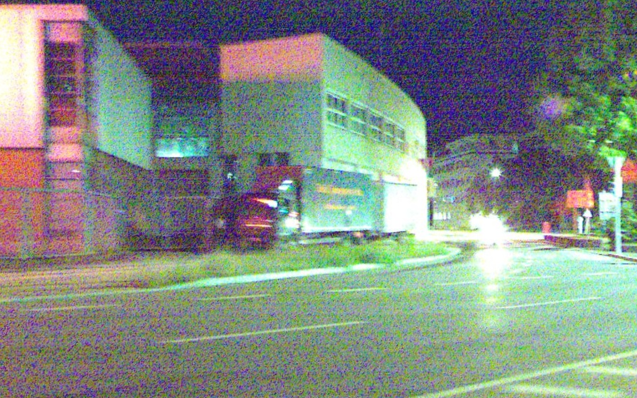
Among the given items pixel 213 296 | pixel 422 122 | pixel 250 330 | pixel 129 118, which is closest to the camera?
pixel 250 330

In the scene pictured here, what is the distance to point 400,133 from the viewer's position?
180ft

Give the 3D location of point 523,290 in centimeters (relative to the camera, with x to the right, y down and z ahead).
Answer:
(419, 179, 1346)

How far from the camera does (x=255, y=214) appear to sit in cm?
2800

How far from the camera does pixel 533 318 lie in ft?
31.6

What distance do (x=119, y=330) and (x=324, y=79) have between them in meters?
31.2

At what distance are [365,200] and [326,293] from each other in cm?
2325

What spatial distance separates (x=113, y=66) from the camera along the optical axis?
31521mm

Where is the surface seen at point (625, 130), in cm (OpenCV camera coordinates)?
(1489, -320, 3224)

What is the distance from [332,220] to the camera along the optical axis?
31.6 metres

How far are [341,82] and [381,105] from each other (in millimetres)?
8513

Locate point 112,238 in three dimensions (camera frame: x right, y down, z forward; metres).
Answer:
(-8.50, 1.57, 27.25)

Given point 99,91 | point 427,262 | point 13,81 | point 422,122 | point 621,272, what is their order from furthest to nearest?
point 422,122
point 99,91
point 13,81
point 427,262
point 621,272

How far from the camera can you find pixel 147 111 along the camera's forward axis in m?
39.8

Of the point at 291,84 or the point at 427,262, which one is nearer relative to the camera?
the point at 427,262

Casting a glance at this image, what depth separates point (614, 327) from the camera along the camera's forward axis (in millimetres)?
9064

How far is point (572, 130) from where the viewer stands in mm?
33580

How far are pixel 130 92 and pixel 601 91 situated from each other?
24160 mm

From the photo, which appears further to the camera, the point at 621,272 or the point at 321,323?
the point at 621,272

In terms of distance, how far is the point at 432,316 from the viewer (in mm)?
9590

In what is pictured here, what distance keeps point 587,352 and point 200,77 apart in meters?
36.1

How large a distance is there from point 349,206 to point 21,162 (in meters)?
15.3

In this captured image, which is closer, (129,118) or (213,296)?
(213,296)
